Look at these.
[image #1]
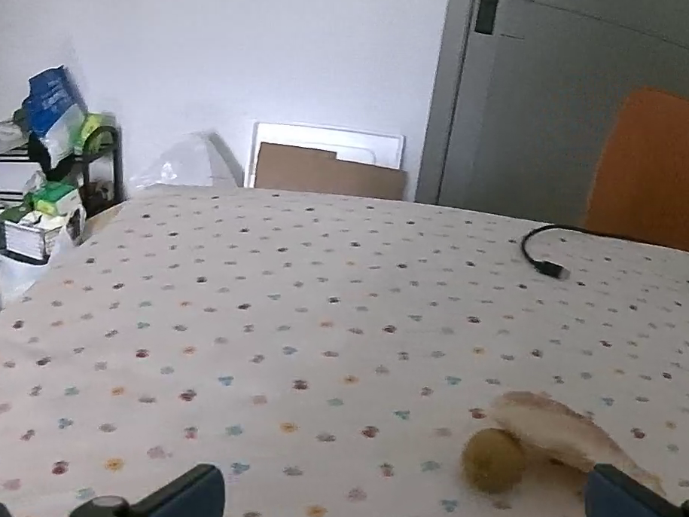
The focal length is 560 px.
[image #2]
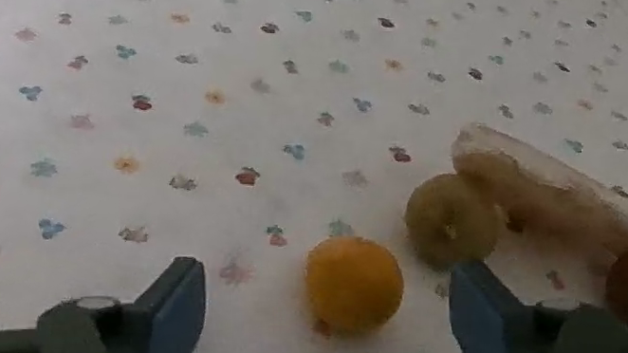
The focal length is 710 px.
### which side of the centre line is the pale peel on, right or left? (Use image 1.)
right

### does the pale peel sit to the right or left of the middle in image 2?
right

